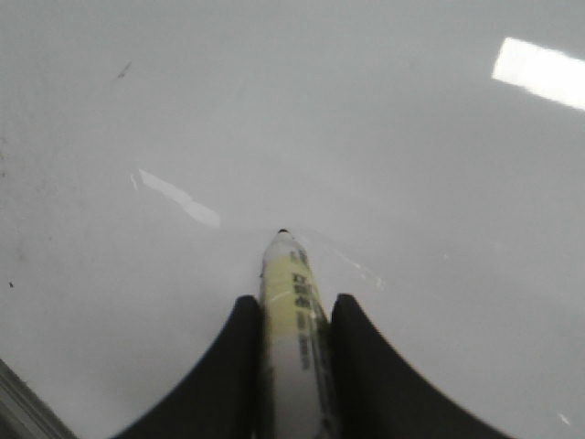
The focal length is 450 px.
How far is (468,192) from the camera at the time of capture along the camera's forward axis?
15.4 centimetres

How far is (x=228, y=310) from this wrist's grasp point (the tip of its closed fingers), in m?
0.071

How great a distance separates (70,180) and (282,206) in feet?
0.358

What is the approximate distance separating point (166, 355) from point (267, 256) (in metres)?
0.082

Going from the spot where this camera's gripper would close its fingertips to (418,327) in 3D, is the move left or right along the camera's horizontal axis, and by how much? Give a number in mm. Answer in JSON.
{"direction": "right", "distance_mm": 42}

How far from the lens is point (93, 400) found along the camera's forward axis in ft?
0.653

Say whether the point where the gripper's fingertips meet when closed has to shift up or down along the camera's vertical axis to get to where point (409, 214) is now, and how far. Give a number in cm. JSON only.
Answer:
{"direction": "up", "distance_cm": 3.0}

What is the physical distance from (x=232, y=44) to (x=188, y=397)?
0.510 feet

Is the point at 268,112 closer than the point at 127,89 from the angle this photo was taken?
Yes

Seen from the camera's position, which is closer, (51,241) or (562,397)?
(562,397)

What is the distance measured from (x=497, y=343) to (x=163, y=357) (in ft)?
0.427

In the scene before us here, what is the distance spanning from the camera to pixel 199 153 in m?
0.192

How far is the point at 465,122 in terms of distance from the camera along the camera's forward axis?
0.511ft

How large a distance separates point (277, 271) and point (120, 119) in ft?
0.418

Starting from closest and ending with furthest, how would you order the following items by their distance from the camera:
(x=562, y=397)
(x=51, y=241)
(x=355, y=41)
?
(x=562, y=397) < (x=355, y=41) < (x=51, y=241)

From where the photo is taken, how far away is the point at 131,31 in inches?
8.24

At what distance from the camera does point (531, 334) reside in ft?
0.472

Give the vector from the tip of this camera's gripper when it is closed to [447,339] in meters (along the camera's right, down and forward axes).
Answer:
(0.050, 0.012, 0.035)

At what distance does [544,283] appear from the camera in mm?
144

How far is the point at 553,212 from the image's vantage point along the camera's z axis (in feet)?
0.474

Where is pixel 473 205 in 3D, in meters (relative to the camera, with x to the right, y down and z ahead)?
(0.060, -0.002, 0.153)

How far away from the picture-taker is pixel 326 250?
0.557ft

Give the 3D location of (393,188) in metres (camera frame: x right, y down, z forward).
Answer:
(0.035, -0.008, 0.163)

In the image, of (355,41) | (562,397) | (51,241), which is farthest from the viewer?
(51,241)

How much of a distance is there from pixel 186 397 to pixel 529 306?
4.60 inches

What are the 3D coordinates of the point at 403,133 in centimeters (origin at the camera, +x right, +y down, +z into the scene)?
(3.9, -2.8, 16.3)

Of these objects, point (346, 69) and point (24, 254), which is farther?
point (24, 254)
